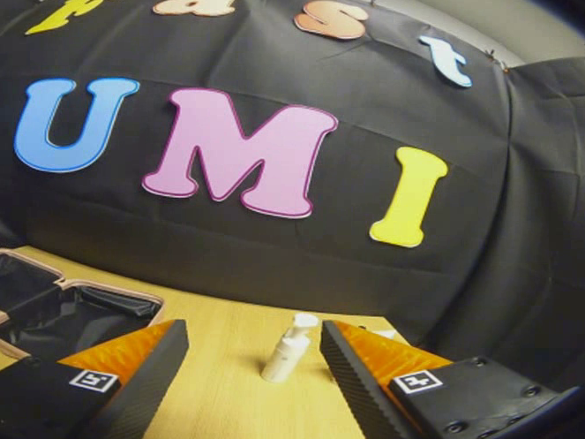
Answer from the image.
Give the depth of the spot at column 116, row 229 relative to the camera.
545 mm.

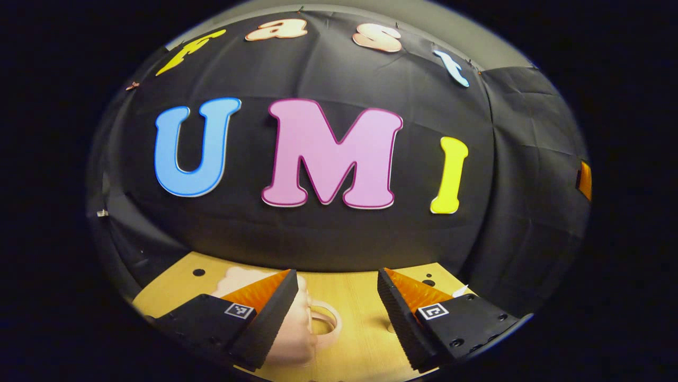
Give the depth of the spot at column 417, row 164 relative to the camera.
471 mm.

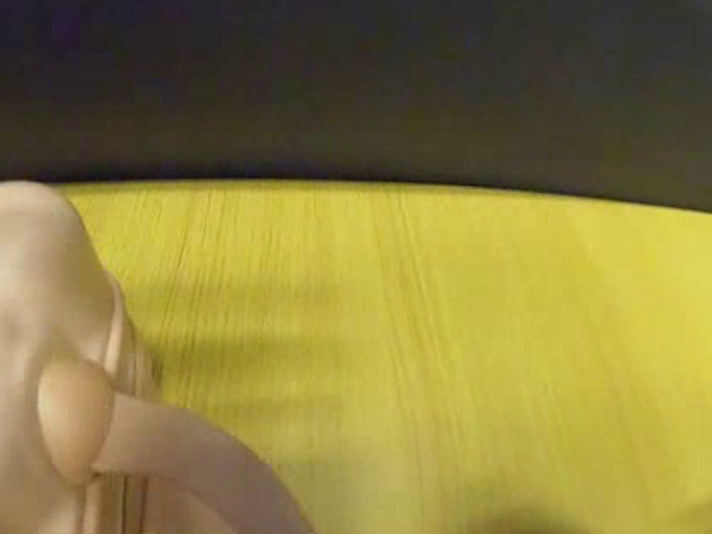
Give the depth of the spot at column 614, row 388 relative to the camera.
284 mm.

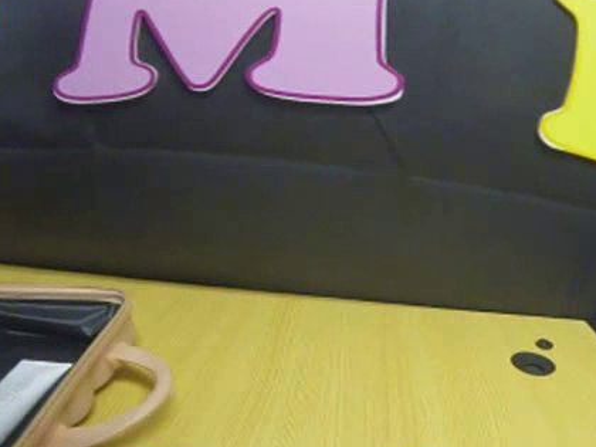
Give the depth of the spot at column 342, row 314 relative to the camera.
512 mm.

